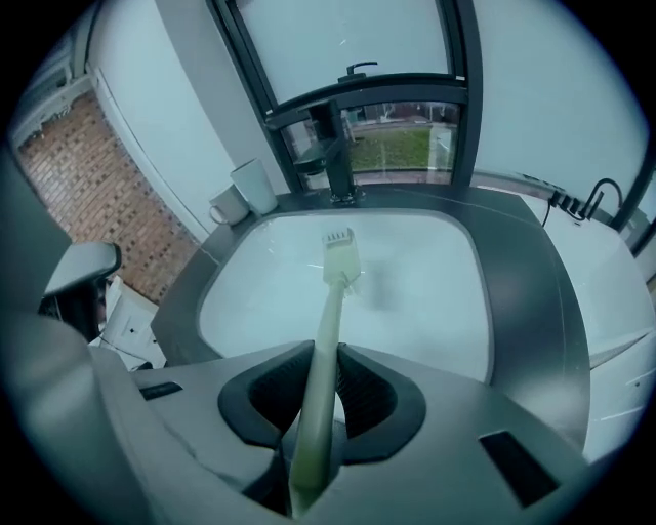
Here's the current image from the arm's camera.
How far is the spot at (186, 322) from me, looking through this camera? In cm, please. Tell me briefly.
From the lens, the spot at (186, 322) is about 32.2 centimetres away.
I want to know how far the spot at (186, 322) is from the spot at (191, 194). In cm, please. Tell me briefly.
Between the spot at (186, 322) and the spot at (191, 194), the distance is 153.3 centimetres.
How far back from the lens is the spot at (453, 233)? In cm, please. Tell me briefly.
In camera coordinates, the spot at (453, 233) has a depth of 28.2 centimetres.
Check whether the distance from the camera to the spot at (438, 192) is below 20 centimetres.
No
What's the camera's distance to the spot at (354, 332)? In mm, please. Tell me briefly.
The z-distance from the camera to the spot at (354, 332) is 197 millimetres.
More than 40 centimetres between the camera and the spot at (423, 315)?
No
